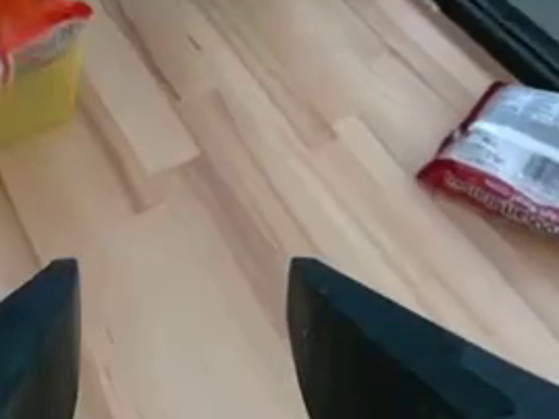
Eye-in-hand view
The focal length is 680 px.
Work out how far pixel (242, 162) is from the camera's viewpoint.
1) 25.8 centimetres
2) 47.7 centimetres
3) 13.9 centimetres
2)
Give the depth of pixel (373, 318) relative to the camera.
1) 5.6 centimetres
2) 20.9 centimetres
3) 8.6 centimetres
4) 13.4 centimetres
3)
distance from camera to pixel (418, 249)?
1) 24.4 centimetres
2) 86.9 centimetres
3) 12.9 centimetres
4) 46.0 centimetres
4)
As seen in the photo, which lies farther from the camera: pixel (487, 54) or pixel (208, 415)?
1) pixel (208, 415)
2) pixel (487, 54)
2)
Camera distance of pixel (451, 388)?
1) 10.0 centimetres
2) 7.1 centimetres
2)
what depth is pixel (260, 7) at
1) 35.8 centimetres
2) 22.6 centimetres
3) 56.8 centimetres
4) 14.3 centimetres
3)
